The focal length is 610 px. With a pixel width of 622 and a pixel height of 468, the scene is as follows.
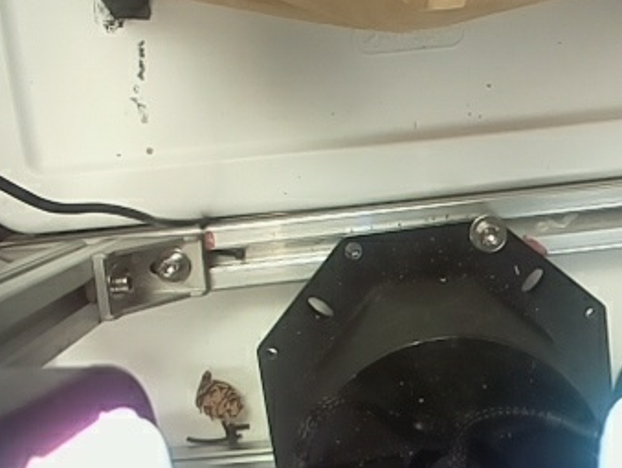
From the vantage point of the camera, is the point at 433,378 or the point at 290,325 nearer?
the point at 433,378

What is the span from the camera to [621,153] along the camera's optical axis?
26.7 cm

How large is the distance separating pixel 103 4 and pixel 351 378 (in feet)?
0.64

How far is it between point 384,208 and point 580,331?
0.11 meters

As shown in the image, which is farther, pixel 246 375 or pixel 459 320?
pixel 246 375

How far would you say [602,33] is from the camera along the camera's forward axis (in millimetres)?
263

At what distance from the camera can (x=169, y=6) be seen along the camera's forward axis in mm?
280

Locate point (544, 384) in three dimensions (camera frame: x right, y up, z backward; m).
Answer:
(0.079, -0.052, -0.204)

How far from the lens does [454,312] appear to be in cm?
22.9

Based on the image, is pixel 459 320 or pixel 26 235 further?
pixel 26 235

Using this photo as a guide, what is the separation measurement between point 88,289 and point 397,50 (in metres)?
0.17

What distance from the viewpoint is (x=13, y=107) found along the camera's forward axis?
0.951 ft

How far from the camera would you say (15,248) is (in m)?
0.31

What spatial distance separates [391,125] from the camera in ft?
0.92

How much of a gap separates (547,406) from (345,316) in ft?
0.34

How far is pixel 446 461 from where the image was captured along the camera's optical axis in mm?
202

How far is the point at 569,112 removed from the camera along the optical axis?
0.885 ft

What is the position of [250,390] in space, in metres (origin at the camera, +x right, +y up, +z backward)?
(-0.032, -0.083, -0.333)

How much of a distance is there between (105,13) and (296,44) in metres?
0.09

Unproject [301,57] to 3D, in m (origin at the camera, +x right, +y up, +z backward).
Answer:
(-0.005, 0.081, -0.279)

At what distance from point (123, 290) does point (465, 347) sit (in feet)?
0.49
